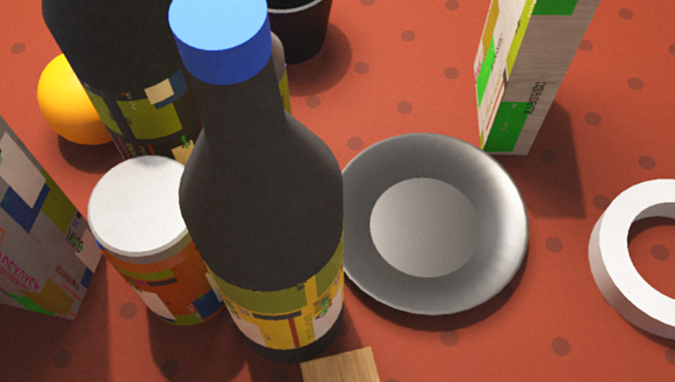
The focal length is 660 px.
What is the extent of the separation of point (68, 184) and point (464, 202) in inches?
12.13

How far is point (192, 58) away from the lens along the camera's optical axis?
0.203 m

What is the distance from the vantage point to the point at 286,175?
10.39 inches

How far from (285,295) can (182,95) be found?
0.147 meters

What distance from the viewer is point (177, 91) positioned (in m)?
0.393

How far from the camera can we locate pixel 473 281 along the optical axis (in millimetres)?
466

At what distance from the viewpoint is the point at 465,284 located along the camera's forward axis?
1.527 ft

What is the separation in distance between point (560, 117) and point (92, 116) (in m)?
0.365

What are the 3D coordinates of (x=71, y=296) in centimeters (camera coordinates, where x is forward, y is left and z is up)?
(45.6, 18.4, -7.3)

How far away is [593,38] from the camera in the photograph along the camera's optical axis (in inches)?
22.83

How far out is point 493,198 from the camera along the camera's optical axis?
19.54 inches

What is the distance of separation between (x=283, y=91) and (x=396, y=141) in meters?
0.096

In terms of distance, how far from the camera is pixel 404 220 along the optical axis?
1.630 ft

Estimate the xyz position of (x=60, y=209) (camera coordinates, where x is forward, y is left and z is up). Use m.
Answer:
(0.420, 0.176, -0.012)

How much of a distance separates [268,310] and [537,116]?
0.823 ft

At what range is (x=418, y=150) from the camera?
0.514m

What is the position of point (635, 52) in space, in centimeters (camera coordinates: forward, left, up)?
(57.2, -25.4, 11.8)

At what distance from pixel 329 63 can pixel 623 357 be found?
0.321 metres
